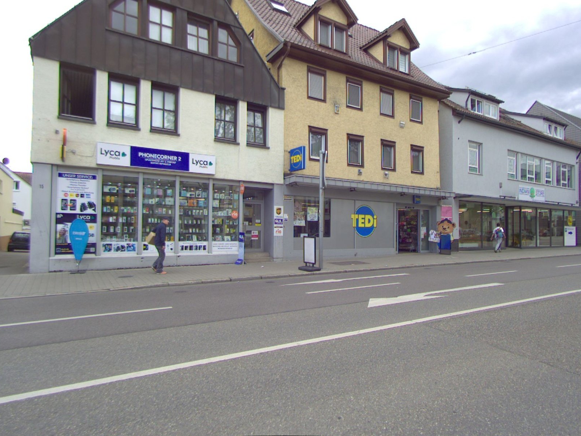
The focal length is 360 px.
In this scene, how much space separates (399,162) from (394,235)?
12.4 feet

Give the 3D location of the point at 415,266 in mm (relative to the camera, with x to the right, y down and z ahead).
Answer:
(4746, 1782, 13684)

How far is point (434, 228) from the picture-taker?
20133mm

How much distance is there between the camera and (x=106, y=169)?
11.7 m

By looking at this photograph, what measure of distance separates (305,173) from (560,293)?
1028cm

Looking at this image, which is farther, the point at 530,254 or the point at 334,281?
the point at 530,254

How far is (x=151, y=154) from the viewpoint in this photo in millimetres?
12280

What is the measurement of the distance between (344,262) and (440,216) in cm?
936

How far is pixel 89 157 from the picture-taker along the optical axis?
1137 cm

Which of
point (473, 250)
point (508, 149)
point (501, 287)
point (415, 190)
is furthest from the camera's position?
point (508, 149)

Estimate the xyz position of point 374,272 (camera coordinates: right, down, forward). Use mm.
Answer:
(2768, 1710, 11777)

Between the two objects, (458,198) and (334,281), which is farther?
(458,198)

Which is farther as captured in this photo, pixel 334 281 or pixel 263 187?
pixel 263 187

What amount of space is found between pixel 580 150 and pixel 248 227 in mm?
34246

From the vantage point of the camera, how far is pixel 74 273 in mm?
10380

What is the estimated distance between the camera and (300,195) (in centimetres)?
1620

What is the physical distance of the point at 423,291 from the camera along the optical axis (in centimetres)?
779

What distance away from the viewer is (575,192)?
98.3 ft

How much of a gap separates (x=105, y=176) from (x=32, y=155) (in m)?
2.28

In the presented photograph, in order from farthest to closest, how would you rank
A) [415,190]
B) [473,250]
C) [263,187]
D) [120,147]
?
[473,250], [415,190], [263,187], [120,147]

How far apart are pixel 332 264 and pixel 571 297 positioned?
7.31m

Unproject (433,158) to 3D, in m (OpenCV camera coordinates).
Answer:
(8.23, -3.29, 20.71)

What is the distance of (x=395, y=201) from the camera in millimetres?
19345
